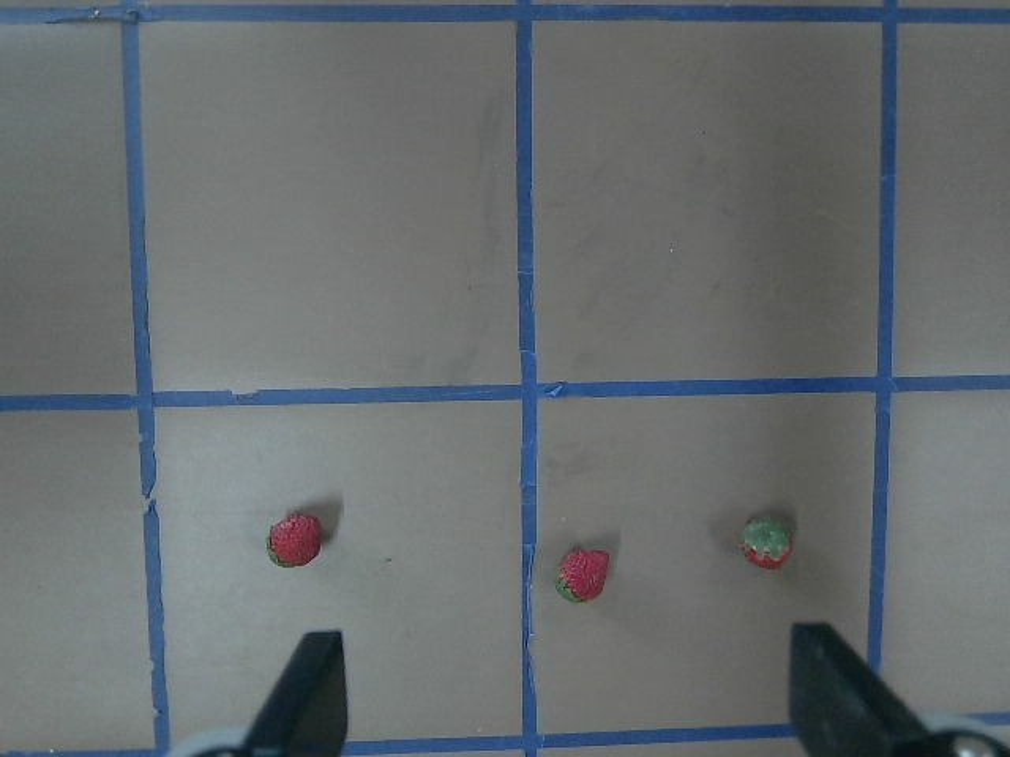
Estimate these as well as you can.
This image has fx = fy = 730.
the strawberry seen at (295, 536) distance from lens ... 44.7 cm.
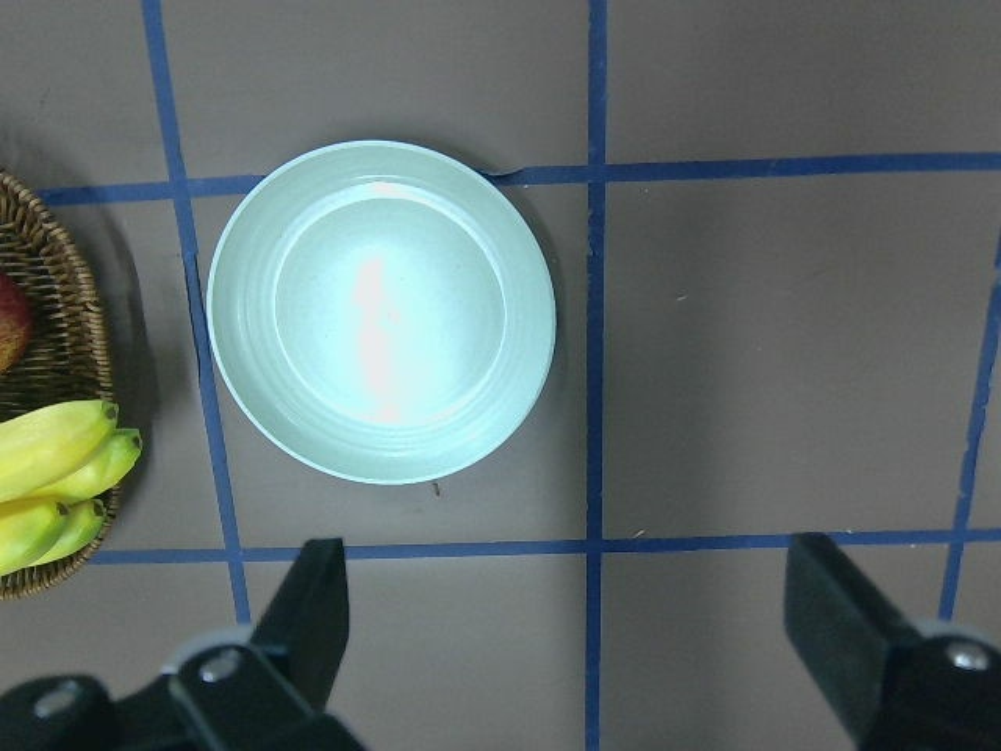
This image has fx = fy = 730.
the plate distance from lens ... 42.9 cm.
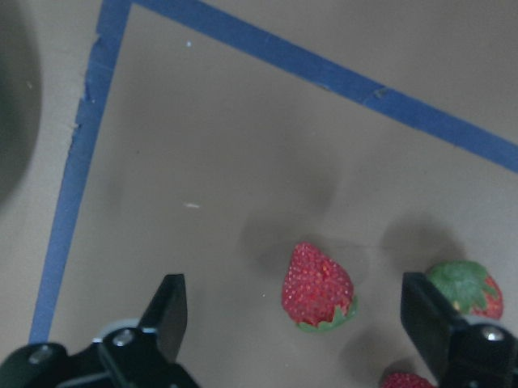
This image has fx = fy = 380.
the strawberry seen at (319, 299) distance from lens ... 15.3 cm.
